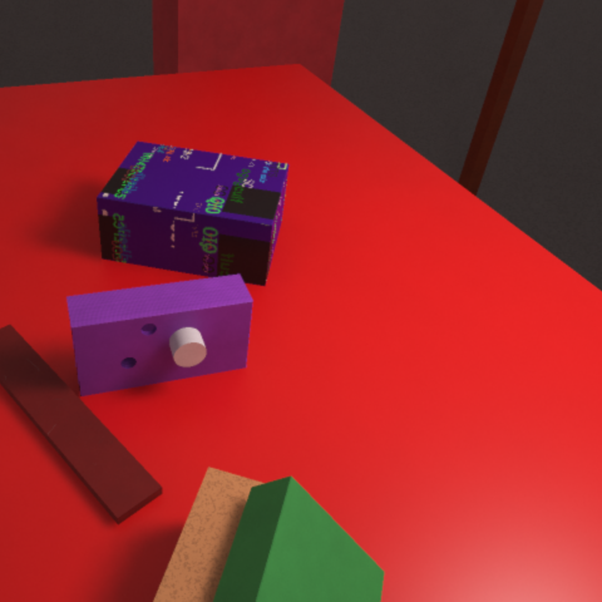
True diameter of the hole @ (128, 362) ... 11 mm
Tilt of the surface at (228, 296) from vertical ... 90°
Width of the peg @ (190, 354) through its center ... 23 mm
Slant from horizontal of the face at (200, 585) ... 0°
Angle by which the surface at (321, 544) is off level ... 45°
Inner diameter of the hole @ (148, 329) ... 11 mm
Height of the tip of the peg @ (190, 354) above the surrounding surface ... 15 mm
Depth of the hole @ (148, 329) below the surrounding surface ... 4 mm
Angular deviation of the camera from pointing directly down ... 51°
